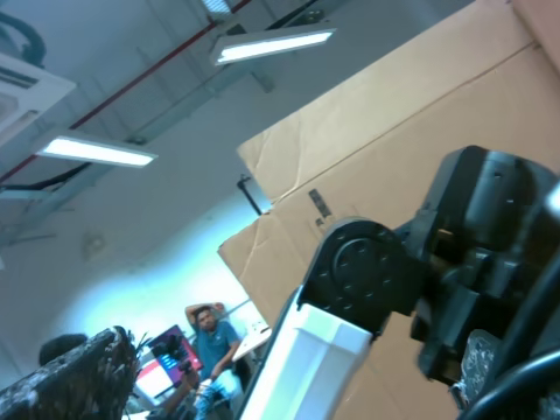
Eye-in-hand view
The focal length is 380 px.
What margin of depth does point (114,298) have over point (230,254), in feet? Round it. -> 9 feet
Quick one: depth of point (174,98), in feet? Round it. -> 11 feet
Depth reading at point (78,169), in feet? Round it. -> 12 feet
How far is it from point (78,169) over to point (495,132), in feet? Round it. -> 12 feet
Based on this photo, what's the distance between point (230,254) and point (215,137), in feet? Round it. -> 10 feet
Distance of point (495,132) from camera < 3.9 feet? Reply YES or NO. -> YES
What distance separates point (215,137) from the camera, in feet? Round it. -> 12 feet
